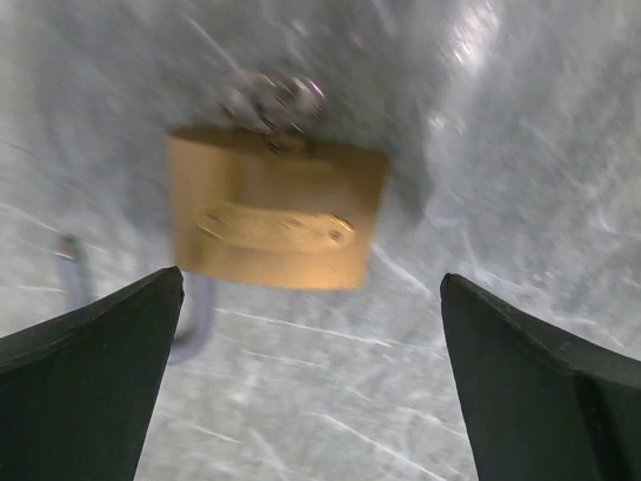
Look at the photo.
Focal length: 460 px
- depth to the surface at <261, 359> (cm): 21
- more remote of the surface at <579, 373> and the surface at <549, 102>: surface at <549, 102>
- depth reading for the surface at <476, 276> (cm): 18
- more distant: the surface at <167, 5> or the surface at <636, 308>: surface at <636, 308>
- the surface at <579, 373> to the surface at <261, 359> dist (cm): 16
